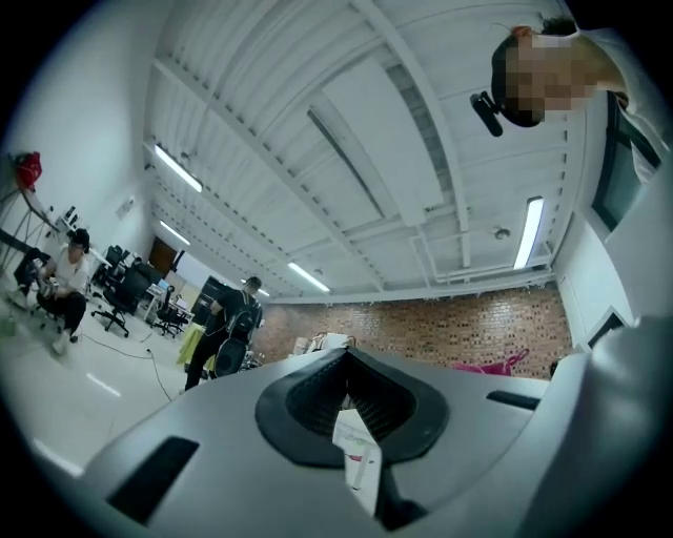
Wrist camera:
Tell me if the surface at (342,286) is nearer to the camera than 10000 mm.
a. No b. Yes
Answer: b.
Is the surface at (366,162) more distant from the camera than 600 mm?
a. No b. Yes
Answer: b.
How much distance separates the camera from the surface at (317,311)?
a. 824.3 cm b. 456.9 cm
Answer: b.
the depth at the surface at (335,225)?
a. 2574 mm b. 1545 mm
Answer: a.
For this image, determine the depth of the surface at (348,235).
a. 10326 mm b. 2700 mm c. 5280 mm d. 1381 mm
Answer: b.
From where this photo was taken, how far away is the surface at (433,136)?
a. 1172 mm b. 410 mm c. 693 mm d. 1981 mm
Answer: a.
